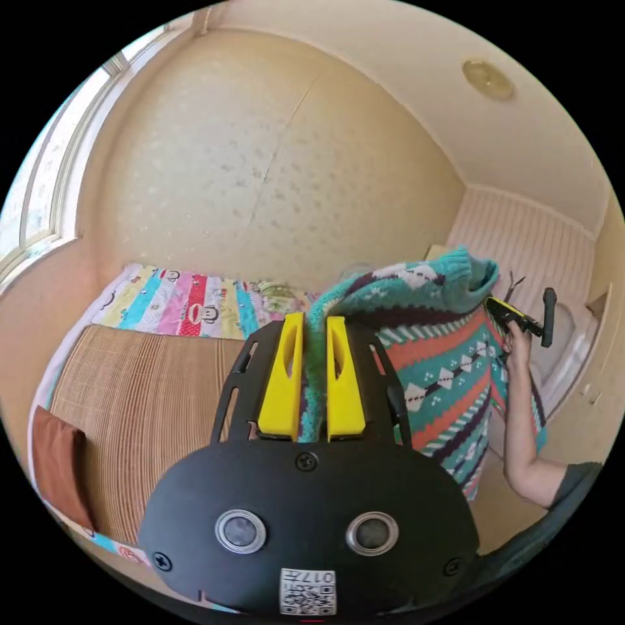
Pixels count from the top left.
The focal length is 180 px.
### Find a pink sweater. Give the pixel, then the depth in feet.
There isn't a pink sweater in this view.

### For this image, is the camera closer to the point at column 375, row 234 or not, when compared with the point at column 357, row 176?
no

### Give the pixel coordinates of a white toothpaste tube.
I can't spot any white toothpaste tube.

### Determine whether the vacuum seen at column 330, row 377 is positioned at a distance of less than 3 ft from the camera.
This photo doesn't show any vacuum.

### How far are the point at column 448, row 204 and the point at column 358, row 233 from each other?
Roughly 6.1 ft.

### Find the bed. Give the pixel, then the depth in feet.
column 163, row 371, 1.8 ft

